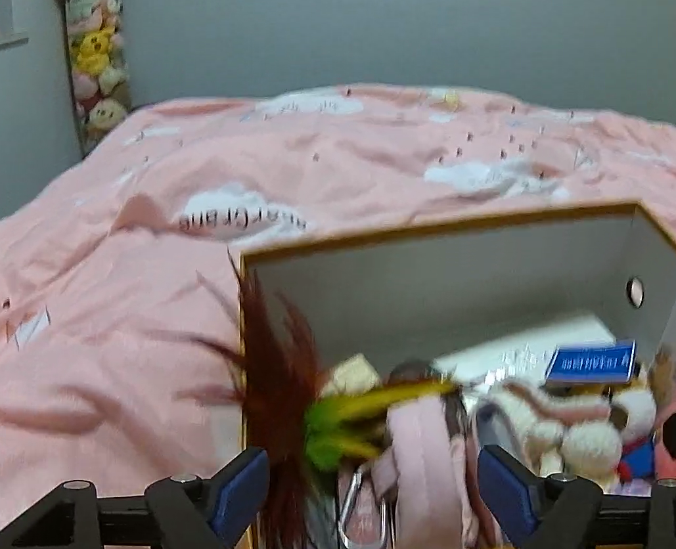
In terms of depth, which comes first from the camera: the carabiner at pixel (x=383, y=529) or the orange cardboard box at pixel (x=440, y=230)? the carabiner
Let me know the depth of the spot at pixel (x=652, y=136). 973 millimetres
How much more remote from the camera is the spot at pixel (x=337, y=257) than the spot at pixel (x=558, y=417)? 81 millimetres
closest to cam between the spot at pixel (x=586, y=222) and the spot at pixel (x=175, y=69)? the spot at pixel (x=586, y=222)
Checking: how far is the spot at pixel (x=71, y=113) from my camera right now? 1820 millimetres
What's the length of the vector from the carabiner at pixel (x=383, y=529) to the orange cardboard box at pixel (x=440, y=230)? 189 millimetres
Please verify whether the lens is less than 900 millimetres from the spot at pixel (x=536, y=12). Reply YES or NO. NO
